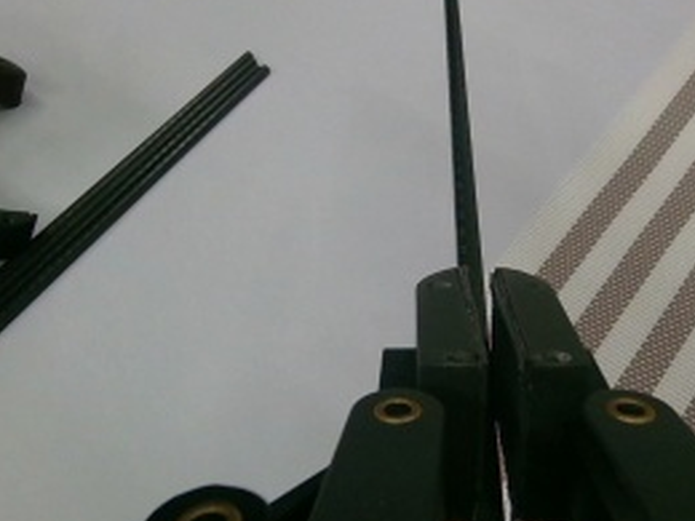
[request] Next, the distance between pixel (578, 217) and pixel (81, 108). Give it in mm. Answer in a sentence.
[reply] The actual distance between pixel (578, 217) and pixel (81, 108) is close to 245 mm.
[request] Estimate depth: pixel (231, 121). Give it in mm. Answer in a sentence.
[reply] The image puts pixel (231, 121) at a depth of 282 mm.
[request] I'd like the distance from the camera to pixel (404, 268). Give it in mm. Answer in a sentence.
[reply] Along the camera's viewing axis, pixel (404, 268) is 222 mm out.
[request] Distance of pixel (653, 500) relative to pixel (231, 121)? Give it in mm. Answer in a sentence.
[reply] The Euclidean distance from pixel (231, 121) to pixel (653, 500) measures 260 mm.
[request] Estimate depth: pixel (81, 108). Give it in mm. Answer in a sentence.
[reply] From where the picture was taken, pixel (81, 108) is about 310 mm away.
[request] Which is at a greater distance from the camera, pixel (653, 500) or pixel (351, 340)? Answer in a sentence.
[reply] Checking pixel (653, 500) against pixel (351, 340), the farther from the camera turns out to be pixel (351, 340).
